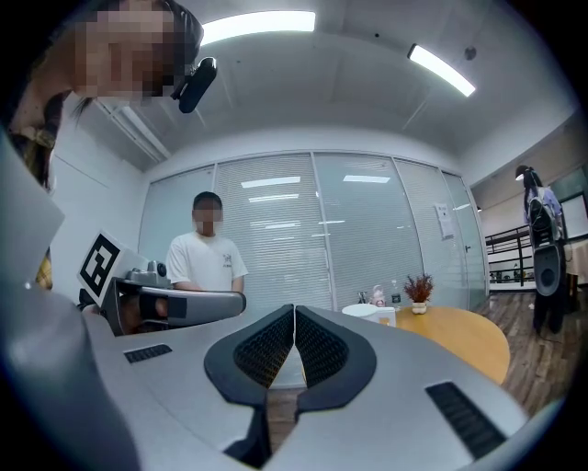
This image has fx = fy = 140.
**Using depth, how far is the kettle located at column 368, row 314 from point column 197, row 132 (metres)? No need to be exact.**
Approximately 2.5m

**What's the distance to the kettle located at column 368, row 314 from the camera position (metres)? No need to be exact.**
Approximately 0.4m

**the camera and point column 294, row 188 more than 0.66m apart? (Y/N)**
Y

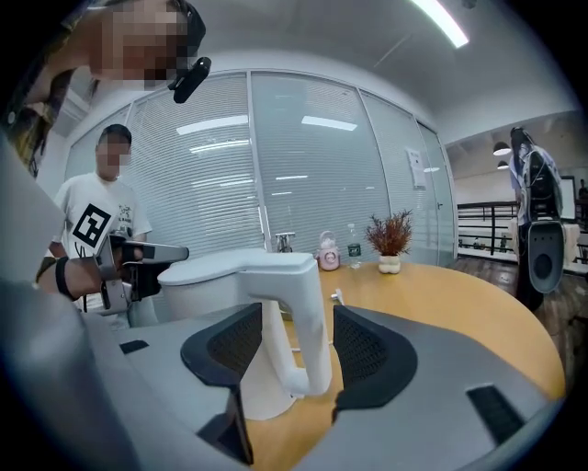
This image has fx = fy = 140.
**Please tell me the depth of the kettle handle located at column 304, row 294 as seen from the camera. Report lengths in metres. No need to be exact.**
Approximately 0.1m

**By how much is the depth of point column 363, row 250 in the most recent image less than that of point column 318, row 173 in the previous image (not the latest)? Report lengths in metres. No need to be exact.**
0.3m

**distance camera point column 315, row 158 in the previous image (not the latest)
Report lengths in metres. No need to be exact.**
Approximately 1.4m

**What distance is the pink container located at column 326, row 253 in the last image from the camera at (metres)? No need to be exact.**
Approximately 0.7m

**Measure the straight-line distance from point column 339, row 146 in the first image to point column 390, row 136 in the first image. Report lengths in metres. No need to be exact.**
Approximately 1.0m

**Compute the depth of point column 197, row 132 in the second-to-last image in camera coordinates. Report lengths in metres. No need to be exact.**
Approximately 1.4m

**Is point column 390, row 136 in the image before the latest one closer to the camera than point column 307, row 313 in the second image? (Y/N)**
N

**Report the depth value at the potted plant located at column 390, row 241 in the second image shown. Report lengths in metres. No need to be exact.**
Approximately 0.5m

